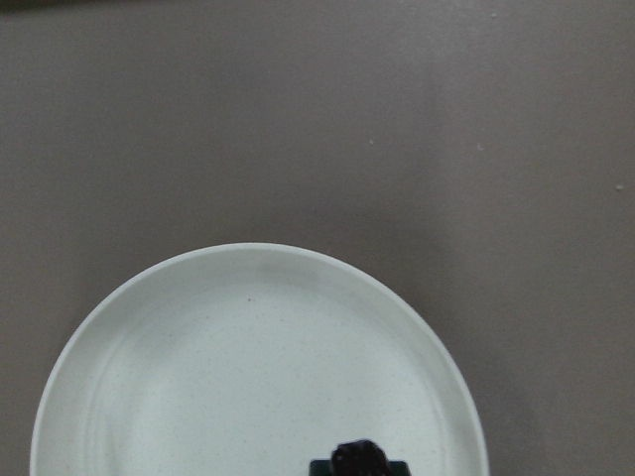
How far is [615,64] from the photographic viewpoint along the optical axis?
22.3 cm

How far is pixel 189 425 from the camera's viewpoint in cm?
22.1

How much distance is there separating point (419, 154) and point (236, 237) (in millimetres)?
101

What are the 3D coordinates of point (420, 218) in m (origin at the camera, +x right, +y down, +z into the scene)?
(0.050, -0.009, 0.226)

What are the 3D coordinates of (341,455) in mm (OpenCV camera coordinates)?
(7, 63, 132)

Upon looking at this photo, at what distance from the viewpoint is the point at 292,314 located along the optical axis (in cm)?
22.1

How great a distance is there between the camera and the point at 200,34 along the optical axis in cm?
24.4

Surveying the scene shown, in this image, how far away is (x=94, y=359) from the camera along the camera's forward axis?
212mm

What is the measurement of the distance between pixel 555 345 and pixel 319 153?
0.480ft

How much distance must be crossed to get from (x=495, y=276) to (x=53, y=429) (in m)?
0.215

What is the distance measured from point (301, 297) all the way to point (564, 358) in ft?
0.417

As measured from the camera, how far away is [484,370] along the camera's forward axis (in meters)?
0.218

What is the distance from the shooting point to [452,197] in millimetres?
225

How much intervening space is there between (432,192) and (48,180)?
0.662 ft

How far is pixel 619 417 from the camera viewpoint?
0.694 feet

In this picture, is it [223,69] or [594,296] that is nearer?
[594,296]

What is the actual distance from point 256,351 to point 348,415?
2.08 inches

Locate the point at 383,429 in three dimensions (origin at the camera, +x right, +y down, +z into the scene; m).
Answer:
(0.030, 0.090, 0.214)

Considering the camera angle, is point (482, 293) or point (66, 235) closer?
point (482, 293)

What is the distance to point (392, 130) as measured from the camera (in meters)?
0.230
